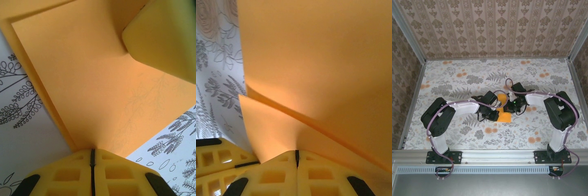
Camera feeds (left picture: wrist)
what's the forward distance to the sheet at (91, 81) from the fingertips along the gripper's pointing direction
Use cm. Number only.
0.8
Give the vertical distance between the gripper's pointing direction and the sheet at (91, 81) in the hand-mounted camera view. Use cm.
up by 4.3
